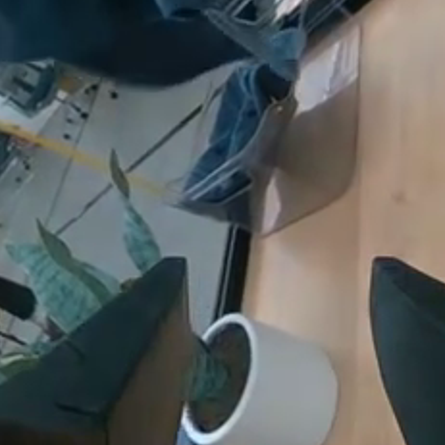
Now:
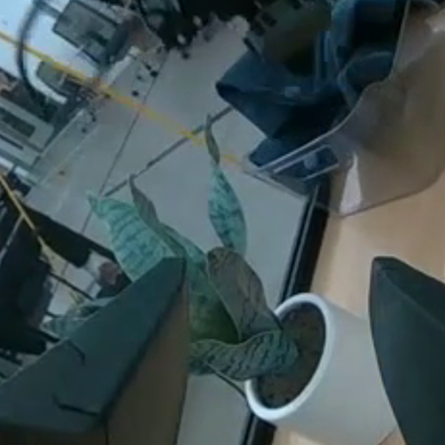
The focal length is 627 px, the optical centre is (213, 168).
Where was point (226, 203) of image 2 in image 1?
[139, 235]
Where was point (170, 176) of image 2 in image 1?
[103, 216]
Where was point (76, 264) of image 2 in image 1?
[22, 317]
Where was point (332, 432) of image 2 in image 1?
out of view
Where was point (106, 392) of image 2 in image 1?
on the gripper
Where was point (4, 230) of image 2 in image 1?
out of view
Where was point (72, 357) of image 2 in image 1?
on the gripper
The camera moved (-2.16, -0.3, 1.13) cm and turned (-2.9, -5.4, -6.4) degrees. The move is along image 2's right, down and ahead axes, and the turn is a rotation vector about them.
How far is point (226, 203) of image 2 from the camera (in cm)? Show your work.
Same point in image 1: (139, 235)
Lens distortion: small
With the camera's turn undone = (139, 235) rotated by (2.9, 5.4, 6.4) degrees = (193, 197)
Disparity in x = 193 − 226 = -33 px
Pixels from centre = 193 − 213 = -20 px
Depth = (focal length × move right − pixels from centre × move ahead) ÷ disparity = (627 × (-2.16) − (-20) × 1.13) ÷ (-33) = (-1354.32 − (-22.6)) ÷ (-33) = -1331.72 ÷ (-33) = 40.4 cm
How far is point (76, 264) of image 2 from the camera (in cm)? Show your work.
Same point in image 1: (22, 317)
Lens distortion: small
With the camera's turn undone = (22, 317) rotated by (2.9, 5.4, 6.4) degrees = (73, 263)
Disparity in x = 73 − 76 = -3 px, too small to triangulate
Depth by eye ≈ 324.9 cm
